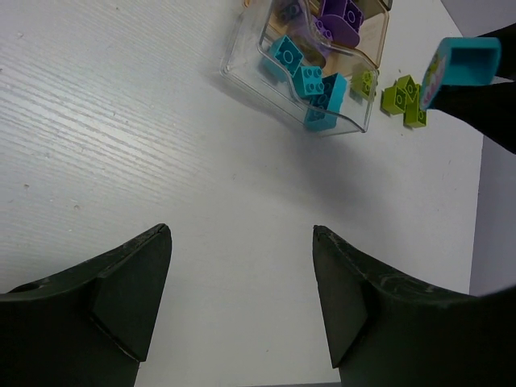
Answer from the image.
Q1. If only the gripper can be moved, which way, right or left, should it go in the camera image to line up with the cyan lego at (x=307, y=80)?
A1. Right

Q2. If the gripper moved left, as seen from its wrist camera, would that carry it toward the cyan lego at (x=307, y=80)?
A2. No

